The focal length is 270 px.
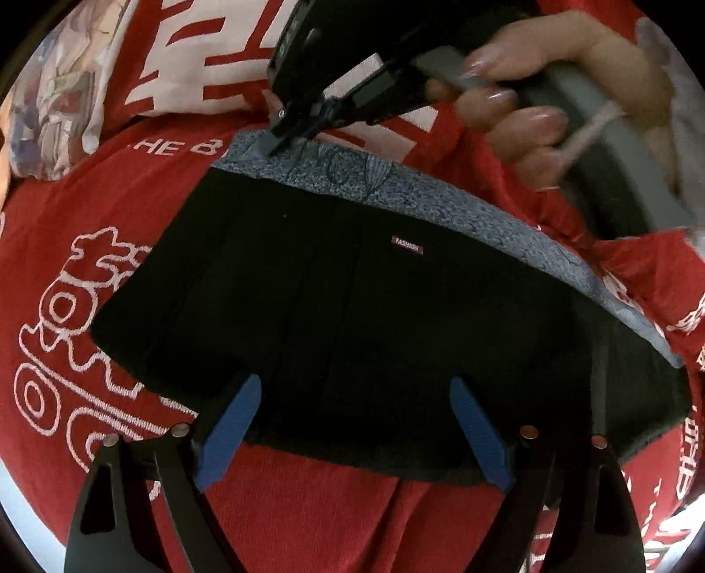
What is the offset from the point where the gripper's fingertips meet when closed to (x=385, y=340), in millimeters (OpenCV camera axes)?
(15, -15, 2)

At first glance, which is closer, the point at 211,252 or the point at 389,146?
the point at 211,252

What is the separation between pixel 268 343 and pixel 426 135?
18.8cm

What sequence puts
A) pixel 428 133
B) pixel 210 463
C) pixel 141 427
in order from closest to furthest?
pixel 210 463
pixel 141 427
pixel 428 133

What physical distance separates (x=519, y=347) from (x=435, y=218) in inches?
3.95

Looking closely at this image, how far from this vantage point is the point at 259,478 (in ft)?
0.343

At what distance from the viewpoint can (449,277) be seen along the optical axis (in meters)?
0.157

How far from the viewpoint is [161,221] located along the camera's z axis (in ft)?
0.478

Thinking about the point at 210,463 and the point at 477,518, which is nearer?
the point at 210,463

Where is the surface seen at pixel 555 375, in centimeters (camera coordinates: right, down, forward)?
(13.5, 5.1, 14.2)

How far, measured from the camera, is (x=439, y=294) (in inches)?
5.93

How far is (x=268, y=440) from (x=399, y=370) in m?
0.070

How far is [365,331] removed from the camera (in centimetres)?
13.2

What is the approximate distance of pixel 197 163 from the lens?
179 millimetres

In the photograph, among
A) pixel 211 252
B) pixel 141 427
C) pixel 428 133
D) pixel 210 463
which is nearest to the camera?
pixel 210 463

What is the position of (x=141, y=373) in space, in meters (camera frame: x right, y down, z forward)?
(-0.102, 0.035, 0.097)

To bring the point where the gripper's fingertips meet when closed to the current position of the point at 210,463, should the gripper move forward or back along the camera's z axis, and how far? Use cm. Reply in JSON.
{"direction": "back", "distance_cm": 6.8}

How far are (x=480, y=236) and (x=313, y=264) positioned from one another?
4.61 inches

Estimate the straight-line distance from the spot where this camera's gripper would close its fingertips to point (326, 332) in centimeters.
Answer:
2.4

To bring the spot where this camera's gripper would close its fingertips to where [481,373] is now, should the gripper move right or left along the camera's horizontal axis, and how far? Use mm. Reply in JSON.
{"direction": "right", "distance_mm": 70}

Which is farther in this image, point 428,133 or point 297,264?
point 428,133

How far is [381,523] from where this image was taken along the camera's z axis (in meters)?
0.109

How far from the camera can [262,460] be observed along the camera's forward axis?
0.359ft

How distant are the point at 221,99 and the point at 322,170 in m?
0.149

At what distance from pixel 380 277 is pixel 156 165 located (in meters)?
0.213

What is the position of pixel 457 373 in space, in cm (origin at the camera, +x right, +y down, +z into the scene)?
(5.4, 3.9, 13.4)

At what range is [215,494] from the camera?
9.2 centimetres
